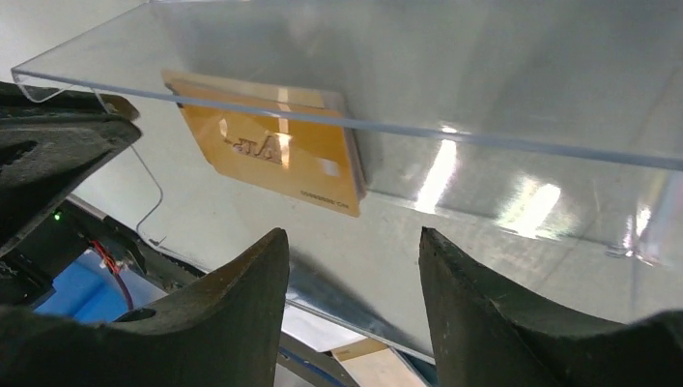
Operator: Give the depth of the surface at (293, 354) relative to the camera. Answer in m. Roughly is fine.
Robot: 0.44 metres, roughly.
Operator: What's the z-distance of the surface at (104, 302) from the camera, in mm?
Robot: Close to 715 millimetres.
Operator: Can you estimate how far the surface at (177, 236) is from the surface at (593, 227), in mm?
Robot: About 329 millimetres apart.
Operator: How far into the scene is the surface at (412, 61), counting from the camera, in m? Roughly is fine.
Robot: Approximately 0.13 metres.
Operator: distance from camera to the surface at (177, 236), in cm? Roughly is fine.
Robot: I'd estimate 37 centimetres.
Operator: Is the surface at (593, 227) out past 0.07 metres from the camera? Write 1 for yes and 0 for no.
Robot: 1
